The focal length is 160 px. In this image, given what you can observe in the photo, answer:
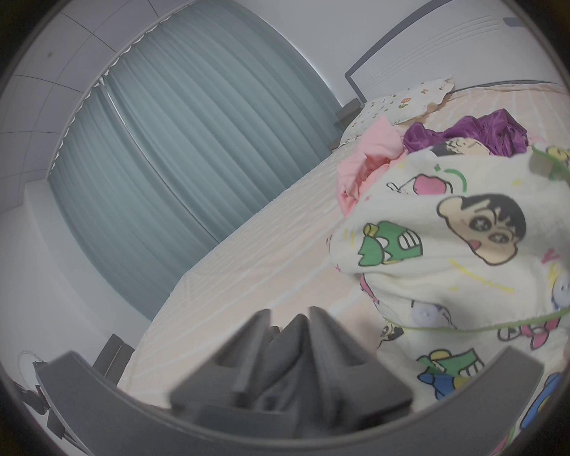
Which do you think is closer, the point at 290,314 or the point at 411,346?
the point at 411,346

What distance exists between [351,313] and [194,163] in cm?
146.8

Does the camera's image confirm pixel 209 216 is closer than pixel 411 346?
No

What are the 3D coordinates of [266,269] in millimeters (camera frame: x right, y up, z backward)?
(-39, -88, -327)

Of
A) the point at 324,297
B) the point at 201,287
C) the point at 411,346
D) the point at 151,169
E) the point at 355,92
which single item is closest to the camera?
the point at 411,346

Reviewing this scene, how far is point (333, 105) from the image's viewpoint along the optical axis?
1.25 m

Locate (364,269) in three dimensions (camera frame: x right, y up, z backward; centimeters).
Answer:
(5.5, -2.9, -10.0)

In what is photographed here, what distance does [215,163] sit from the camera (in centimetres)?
120.7

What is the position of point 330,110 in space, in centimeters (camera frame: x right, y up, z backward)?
(43.7, 112.2, -125.8)

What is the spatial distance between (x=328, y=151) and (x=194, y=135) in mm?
1203

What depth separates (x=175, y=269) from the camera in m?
1.42

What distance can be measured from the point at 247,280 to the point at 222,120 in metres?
1.35

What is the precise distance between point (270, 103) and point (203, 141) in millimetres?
655

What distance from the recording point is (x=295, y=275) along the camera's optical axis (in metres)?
0.25

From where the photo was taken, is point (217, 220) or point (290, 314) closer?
point (290, 314)

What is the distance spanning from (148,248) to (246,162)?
4.328ft

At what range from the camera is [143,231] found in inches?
48.83

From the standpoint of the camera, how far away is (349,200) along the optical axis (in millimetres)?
196

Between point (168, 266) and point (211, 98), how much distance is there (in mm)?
1652

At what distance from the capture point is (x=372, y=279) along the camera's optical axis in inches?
3.71

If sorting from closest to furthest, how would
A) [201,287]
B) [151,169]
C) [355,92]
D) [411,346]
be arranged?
[411,346]
[201,287]
[355,92]
[151,169]

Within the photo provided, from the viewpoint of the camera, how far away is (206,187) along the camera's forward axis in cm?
124.6

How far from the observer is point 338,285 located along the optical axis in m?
0.18
